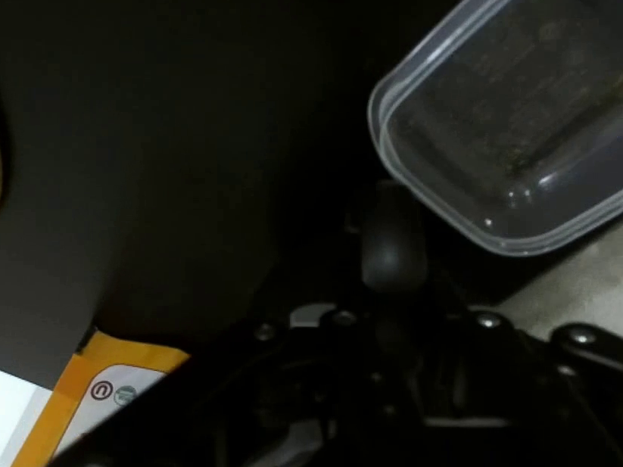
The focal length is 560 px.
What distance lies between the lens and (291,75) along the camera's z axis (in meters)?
0.21

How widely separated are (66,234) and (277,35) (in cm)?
15.0

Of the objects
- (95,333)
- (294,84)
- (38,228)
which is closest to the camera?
(294,84)

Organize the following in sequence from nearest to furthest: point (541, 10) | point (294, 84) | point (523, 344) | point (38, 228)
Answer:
point (523, 344), point (541, 10), point (294, 84), point (38, 228)

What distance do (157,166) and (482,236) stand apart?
13.9 centimetres

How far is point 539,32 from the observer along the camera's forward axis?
7.43 inches

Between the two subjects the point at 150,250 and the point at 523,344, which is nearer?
the point at 523,344

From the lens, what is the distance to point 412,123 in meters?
0.21

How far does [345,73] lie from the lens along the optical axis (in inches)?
8.12

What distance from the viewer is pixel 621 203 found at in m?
0.21

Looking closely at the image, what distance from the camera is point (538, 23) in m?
0.19

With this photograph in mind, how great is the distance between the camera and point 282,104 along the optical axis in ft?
0.71

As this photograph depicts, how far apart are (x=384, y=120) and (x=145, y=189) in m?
0.11

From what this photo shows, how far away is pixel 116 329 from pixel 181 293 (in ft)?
0.19

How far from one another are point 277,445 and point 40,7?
173 mm

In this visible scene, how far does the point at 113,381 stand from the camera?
28.7 cm

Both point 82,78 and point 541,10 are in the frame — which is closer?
point 541,10

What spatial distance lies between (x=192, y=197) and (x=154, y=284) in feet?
0.22

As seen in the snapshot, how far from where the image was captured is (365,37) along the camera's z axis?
19.7 cm

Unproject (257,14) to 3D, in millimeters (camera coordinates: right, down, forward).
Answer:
(-19, -76, 193)

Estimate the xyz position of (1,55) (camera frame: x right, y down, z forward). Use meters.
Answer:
(-0.119, -0.068, 0.208)

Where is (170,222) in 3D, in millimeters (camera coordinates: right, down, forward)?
(-67, -5, 262)

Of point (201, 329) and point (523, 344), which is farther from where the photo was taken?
point (201, 329)
